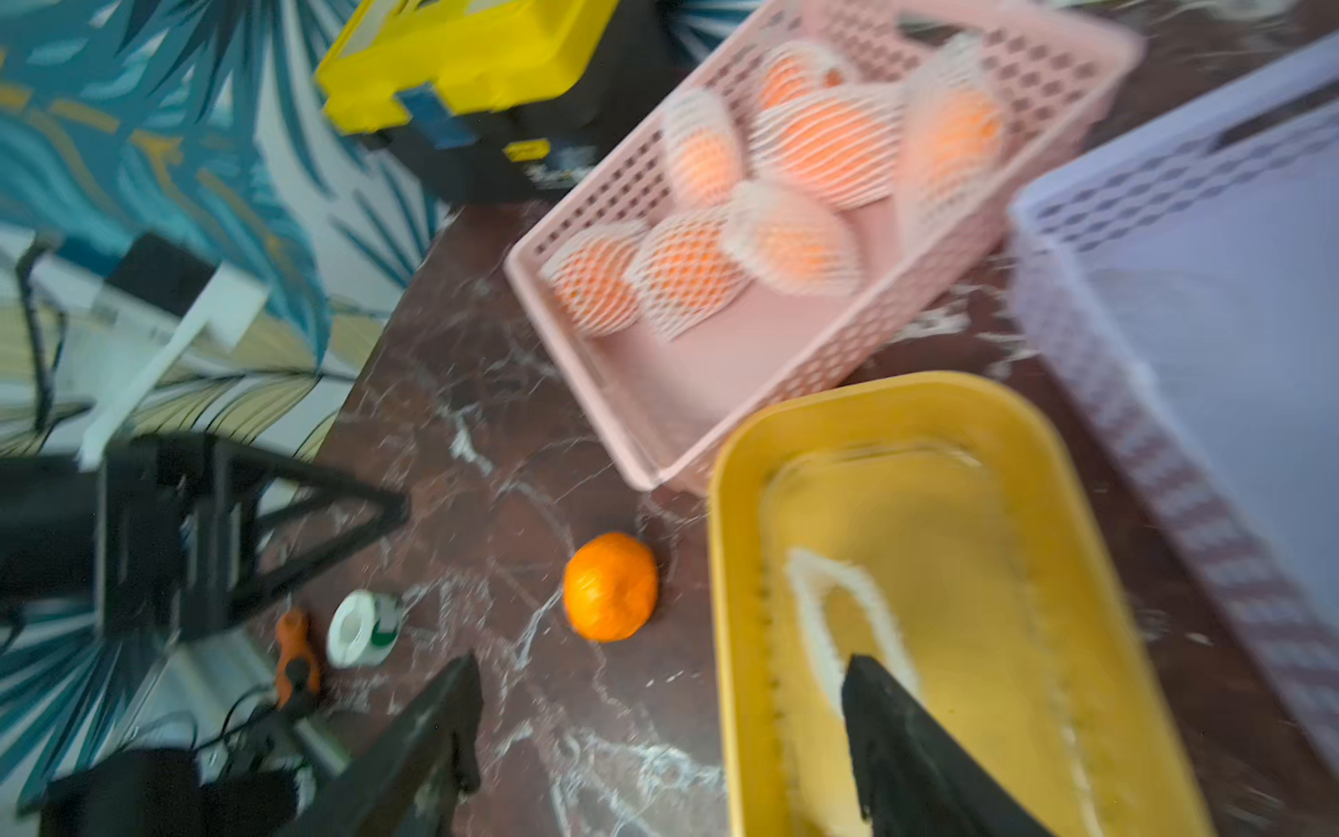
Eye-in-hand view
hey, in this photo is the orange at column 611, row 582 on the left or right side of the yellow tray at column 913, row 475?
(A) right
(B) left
(B)
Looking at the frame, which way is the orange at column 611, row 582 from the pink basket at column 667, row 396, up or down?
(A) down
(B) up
(A)
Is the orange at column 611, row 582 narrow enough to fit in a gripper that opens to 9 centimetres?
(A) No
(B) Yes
(B)
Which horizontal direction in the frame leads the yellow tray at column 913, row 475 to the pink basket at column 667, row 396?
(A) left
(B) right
(A)
